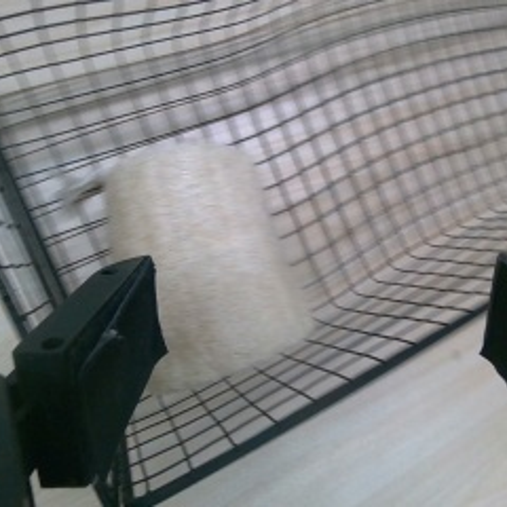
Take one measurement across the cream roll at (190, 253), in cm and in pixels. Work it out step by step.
True span ≈ 7.6 cm
Edges: (144, 149), (242, 369)
Apparent span = √((242 − 144)² + (369 − 149)²) = 241 px
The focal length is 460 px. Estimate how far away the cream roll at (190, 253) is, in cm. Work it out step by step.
Depth = focal length × true span / apparent span = 460 × 7.6 / 241 = 14.5 cm
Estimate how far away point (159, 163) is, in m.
0.147
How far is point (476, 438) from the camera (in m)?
0.262
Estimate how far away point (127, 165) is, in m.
0.149
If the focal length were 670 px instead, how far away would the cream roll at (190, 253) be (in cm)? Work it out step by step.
Depth = focal length × true span / apparent span = 670 × 7.6 / 241 = 21.1 cm
